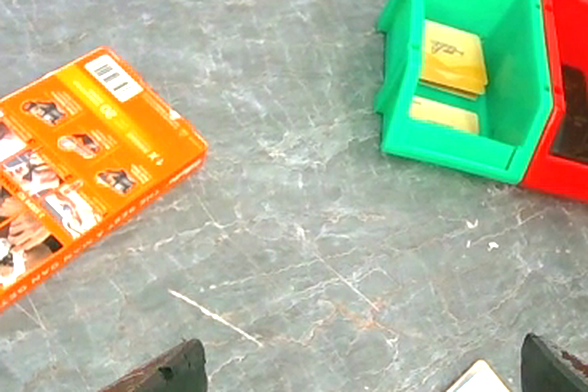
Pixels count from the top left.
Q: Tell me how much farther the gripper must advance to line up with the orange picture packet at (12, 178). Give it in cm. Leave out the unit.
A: 19.8
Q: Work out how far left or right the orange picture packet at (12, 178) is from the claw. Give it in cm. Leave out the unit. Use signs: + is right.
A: -20.7
